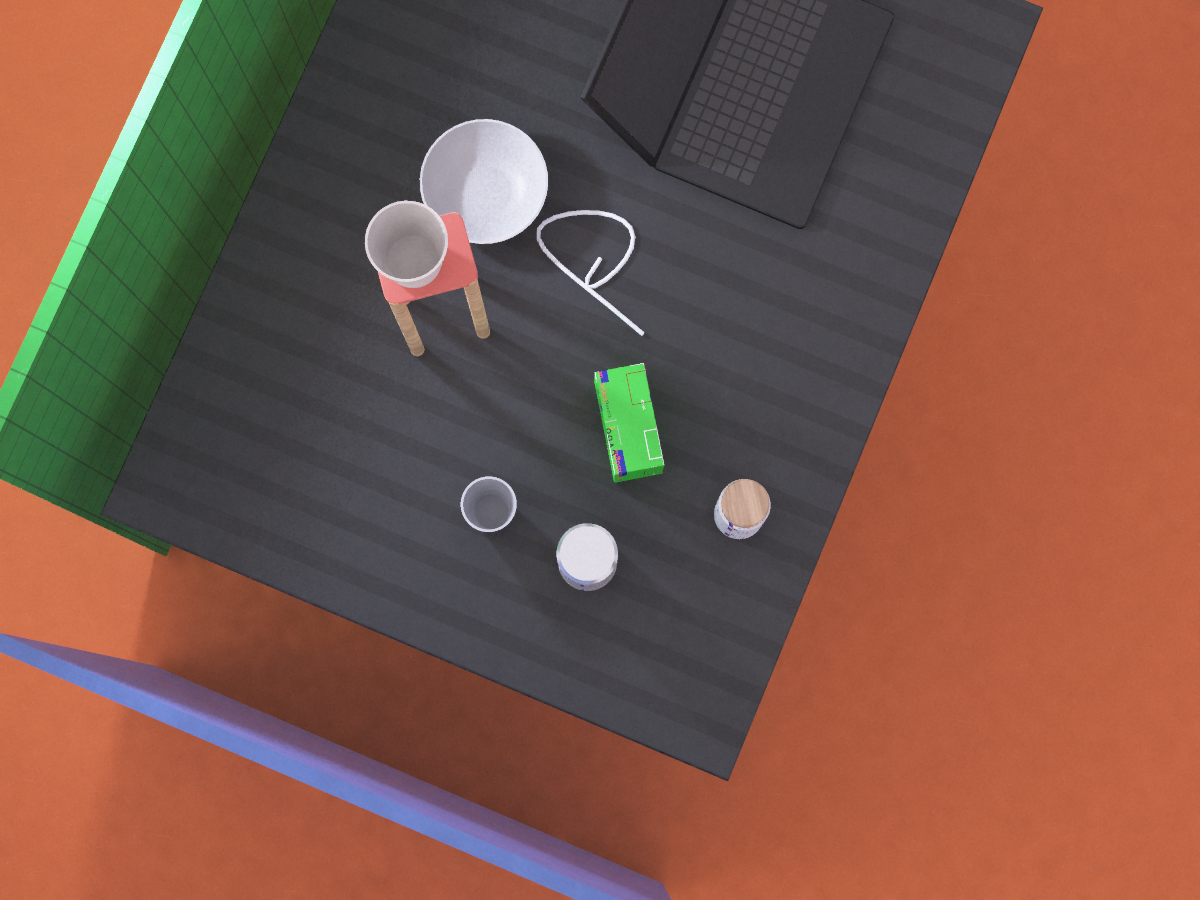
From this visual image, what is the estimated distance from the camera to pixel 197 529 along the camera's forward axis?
8.734ft

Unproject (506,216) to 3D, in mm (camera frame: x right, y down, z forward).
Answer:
(-120, -299, 2715)

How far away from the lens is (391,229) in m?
2.358

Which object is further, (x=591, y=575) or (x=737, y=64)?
(x=737, y=64)

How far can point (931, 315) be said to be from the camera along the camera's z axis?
11.303ft

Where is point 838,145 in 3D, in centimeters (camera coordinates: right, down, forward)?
(30.7, -39.2, 272.3)

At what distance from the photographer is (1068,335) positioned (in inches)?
135.46

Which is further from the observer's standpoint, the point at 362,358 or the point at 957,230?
the point at 957,230

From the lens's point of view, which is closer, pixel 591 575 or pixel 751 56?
pixel 591 575

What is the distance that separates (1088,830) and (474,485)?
1.304m

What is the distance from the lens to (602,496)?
105.08 inches

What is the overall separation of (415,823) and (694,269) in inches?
30.98

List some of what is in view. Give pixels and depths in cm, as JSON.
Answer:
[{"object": "cup", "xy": [488, 504], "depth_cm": 266.3}]

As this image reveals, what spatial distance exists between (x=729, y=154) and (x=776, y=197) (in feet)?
0.270

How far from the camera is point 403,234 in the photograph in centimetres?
238.6

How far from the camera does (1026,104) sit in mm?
3497

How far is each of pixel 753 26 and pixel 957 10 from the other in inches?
10.59

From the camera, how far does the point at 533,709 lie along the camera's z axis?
3352mm
